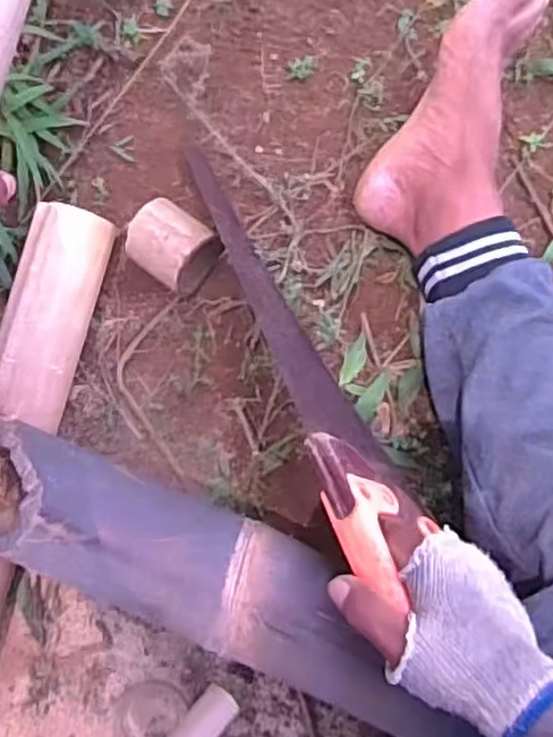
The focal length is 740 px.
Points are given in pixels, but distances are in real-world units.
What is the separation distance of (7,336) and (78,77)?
0.256 m

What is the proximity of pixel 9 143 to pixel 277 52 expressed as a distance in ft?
0.842

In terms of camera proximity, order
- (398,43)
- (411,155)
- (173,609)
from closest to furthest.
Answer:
(173,609) → (411,155) → (398,43)

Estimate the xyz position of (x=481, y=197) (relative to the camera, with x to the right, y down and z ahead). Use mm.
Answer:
(156, -131, 587)

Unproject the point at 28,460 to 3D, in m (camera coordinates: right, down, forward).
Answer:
(-0.182, 0.068, 0.535)

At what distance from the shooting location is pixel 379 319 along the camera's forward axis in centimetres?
65.9

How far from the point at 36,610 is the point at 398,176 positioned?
49.2 centimetres

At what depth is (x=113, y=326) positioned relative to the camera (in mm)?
675

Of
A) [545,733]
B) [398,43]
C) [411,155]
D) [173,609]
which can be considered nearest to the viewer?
[545,733]

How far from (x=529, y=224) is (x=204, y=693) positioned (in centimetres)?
49.2

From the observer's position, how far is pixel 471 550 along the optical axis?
0.474 metres

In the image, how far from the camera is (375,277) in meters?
0.661

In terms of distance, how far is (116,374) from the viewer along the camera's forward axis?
666mm

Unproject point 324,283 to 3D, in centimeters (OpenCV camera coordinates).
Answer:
(4.1, -7.3, 65.2)

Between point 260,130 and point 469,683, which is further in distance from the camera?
point 260,130

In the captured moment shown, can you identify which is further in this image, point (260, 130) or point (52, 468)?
point (260, 130)

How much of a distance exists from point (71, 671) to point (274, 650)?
0.796 feet

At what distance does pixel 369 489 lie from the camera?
1.659 ft

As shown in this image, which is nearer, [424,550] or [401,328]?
[424,550]

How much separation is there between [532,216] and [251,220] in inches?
9.54

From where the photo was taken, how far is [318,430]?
53.9cm

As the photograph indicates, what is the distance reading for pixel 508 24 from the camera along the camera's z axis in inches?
23.29

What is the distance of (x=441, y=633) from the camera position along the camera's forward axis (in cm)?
43.4
